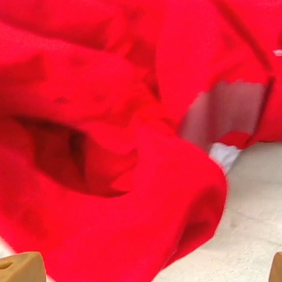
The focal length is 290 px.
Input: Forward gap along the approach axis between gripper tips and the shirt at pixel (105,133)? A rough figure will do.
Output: 141 mm
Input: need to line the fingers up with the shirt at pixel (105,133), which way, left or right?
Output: Left
